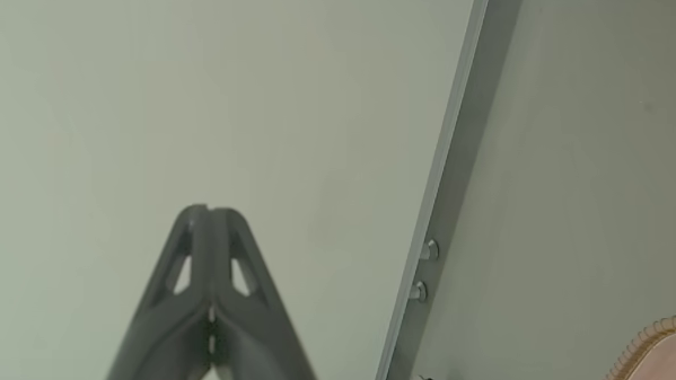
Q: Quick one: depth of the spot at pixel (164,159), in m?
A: 0.531
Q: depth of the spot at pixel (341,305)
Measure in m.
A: 0.734
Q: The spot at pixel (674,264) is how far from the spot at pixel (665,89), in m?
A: 0.122
